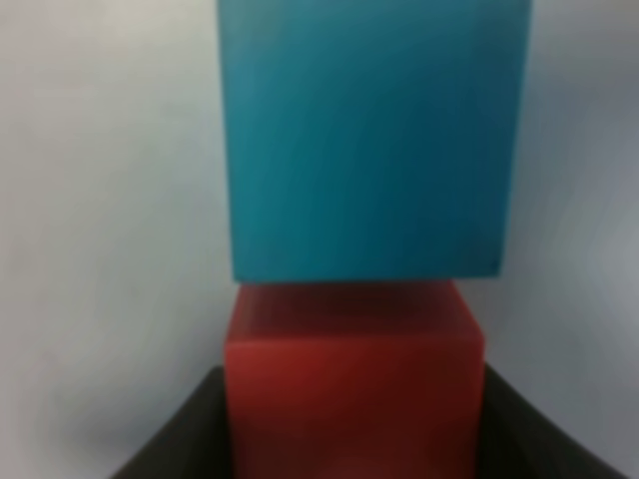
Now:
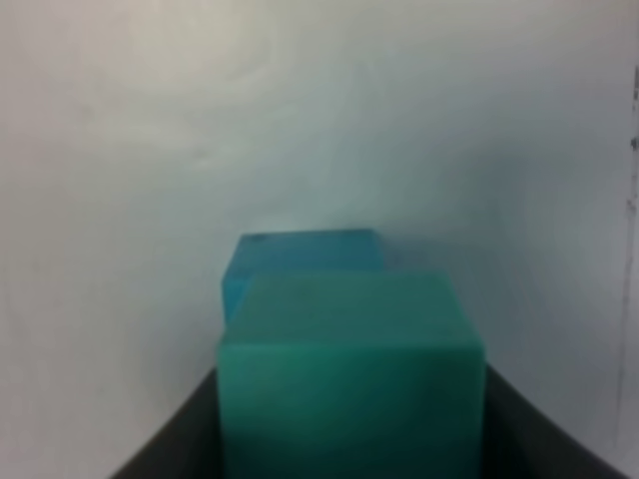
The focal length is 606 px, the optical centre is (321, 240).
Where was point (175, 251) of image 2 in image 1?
[139, 42]
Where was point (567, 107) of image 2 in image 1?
out of view
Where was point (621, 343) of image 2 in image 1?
out of view
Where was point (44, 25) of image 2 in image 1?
out of view
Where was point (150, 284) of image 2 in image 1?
[102, 99]
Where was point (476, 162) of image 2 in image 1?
out of view
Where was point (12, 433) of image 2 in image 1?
out of view
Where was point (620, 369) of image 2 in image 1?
out of view
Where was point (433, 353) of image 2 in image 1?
moved
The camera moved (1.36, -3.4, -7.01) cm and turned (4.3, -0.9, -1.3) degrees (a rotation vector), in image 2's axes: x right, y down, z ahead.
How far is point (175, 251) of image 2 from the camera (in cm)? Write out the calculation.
Match in image 1: (139, 42)
Lens distortion: small
Corrected for the turn = (139, 42) rotated by (-4.3, 0.9, 1.3) degrees = (157, 88)
Shift in y = 88 - 251 = -163 px
Pixels from centre = 88 - 240 = -152 px
Depth = (focal length * move down - pixels from centre * move ahead) / shift = (606 * (-3.4) - (-152) * (-7.01)) / (-163) = (-2060.4 - 1065.52) / (-163) = -3125.92 / (-163) = 19.2 cm
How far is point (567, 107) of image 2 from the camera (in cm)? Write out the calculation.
Match in image 1: out of view, so can't triangulate
Depth by eye ~ 18.7 cm
